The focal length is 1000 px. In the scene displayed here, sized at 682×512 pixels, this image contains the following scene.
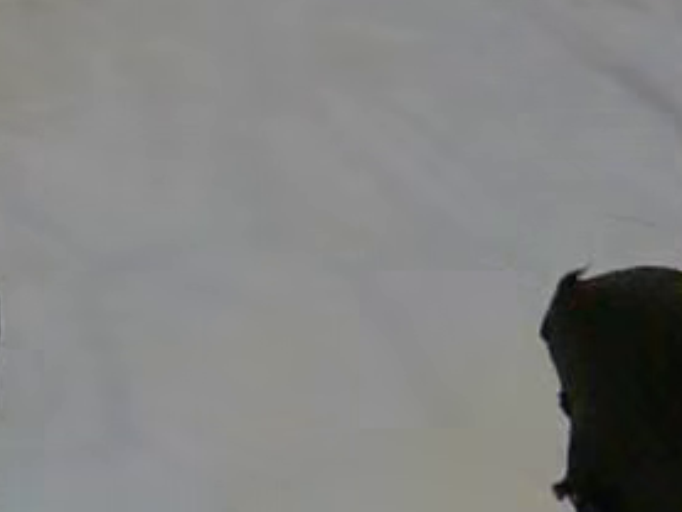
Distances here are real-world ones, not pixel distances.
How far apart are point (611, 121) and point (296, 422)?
0.250 m

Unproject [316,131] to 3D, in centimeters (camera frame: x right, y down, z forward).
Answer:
(-1.3, -5.7, 45.9)

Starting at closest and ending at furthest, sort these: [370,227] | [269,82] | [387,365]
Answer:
[387,365] → [370,227] → [269,82]

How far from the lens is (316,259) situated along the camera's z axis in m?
0.389

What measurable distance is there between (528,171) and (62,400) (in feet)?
0.774

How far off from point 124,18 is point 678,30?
0.306 m

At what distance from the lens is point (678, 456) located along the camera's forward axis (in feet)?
0.270

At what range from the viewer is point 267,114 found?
0.466 m

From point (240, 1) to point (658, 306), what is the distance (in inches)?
19.52

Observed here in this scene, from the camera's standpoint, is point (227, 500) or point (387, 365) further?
point (387, 365)

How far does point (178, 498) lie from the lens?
11.55 inches

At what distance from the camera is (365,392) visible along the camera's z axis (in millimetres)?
338

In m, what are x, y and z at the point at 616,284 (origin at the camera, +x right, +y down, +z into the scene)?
(0.025, 0.003, 0.097)

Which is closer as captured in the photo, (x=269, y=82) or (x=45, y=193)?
(x=45, y=193)

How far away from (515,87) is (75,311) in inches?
10.37

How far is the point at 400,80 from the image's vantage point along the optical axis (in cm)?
50.4

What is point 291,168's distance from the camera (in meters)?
0.434

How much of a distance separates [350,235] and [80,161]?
12.4cm

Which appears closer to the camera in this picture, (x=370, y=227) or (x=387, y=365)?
(x=387, y=365)

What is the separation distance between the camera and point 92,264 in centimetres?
37.0

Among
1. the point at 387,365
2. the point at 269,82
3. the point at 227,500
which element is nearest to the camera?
the point at 227,500

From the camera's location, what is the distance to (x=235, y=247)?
388 mm

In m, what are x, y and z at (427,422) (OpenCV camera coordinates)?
(0.027, 0.054, 0.331)
